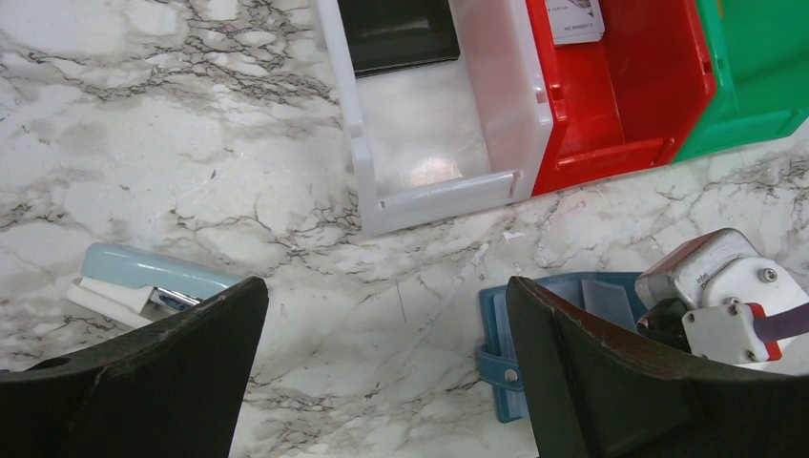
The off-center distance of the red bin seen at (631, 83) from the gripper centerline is 7.2 inches to the right.
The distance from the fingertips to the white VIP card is 11.4 inches.
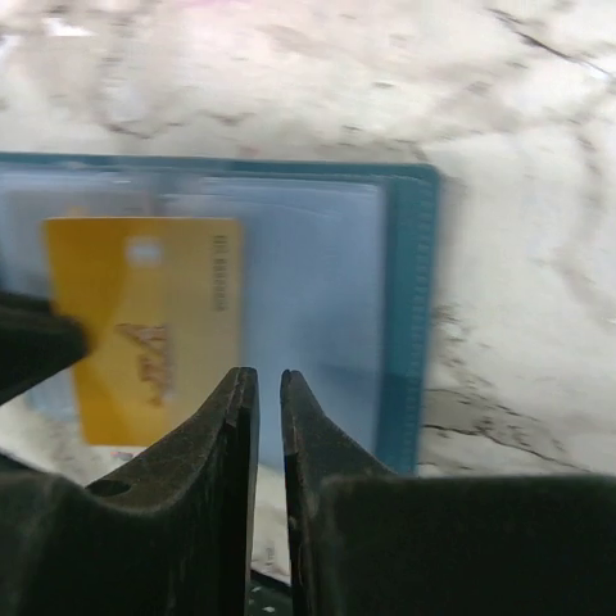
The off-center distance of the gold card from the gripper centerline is 1.4 inches to the left.
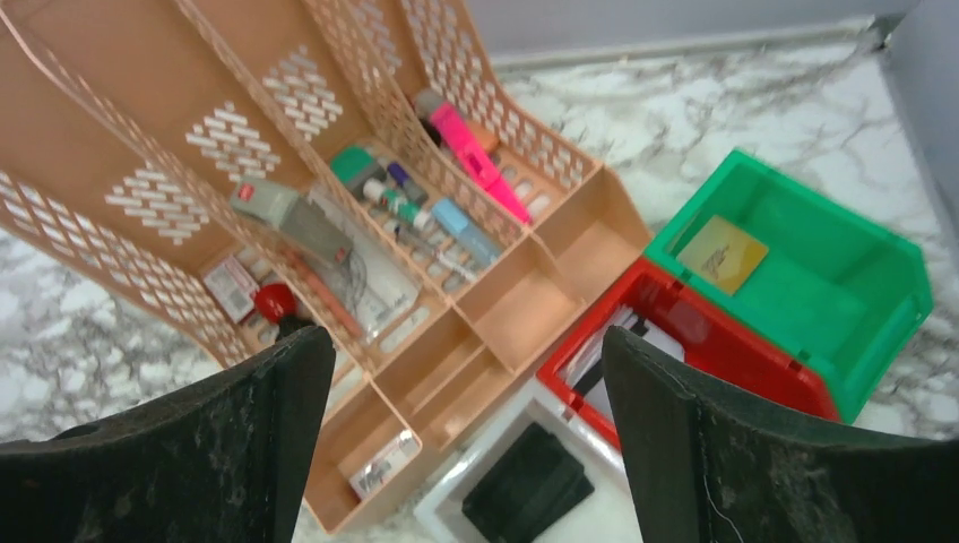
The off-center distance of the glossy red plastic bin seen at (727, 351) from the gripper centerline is 7.4 inches to the right.
